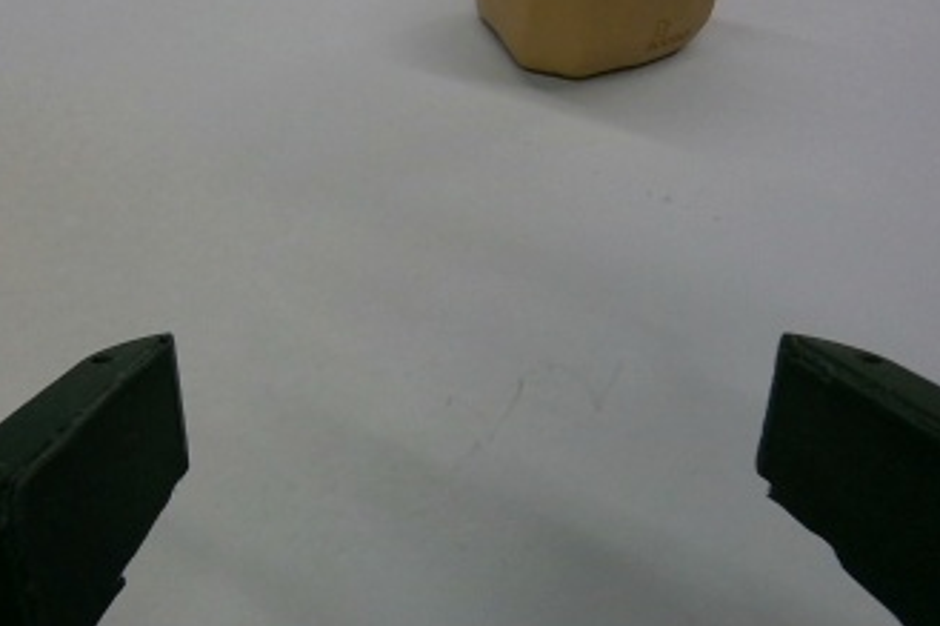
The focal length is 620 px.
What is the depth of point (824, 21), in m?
0.238
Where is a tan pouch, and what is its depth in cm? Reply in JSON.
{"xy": [584, 24], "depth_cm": 19.6}
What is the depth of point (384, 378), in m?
0.148
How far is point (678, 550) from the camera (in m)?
0.124
